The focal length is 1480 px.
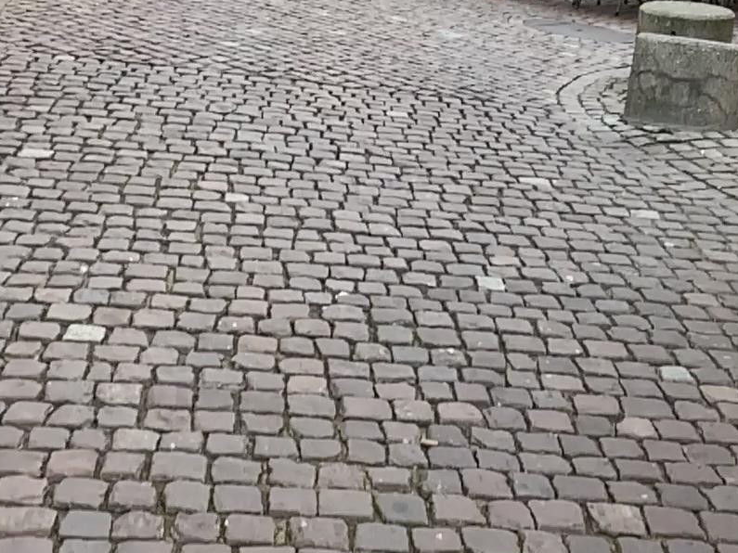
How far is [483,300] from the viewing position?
3997 millimetres

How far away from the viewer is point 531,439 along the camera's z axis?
3.16 metres

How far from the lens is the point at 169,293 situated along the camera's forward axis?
3.81m

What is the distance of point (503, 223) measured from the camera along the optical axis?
4735 millimetres

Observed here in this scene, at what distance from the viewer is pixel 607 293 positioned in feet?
13.6

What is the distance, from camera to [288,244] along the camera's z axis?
4.30m
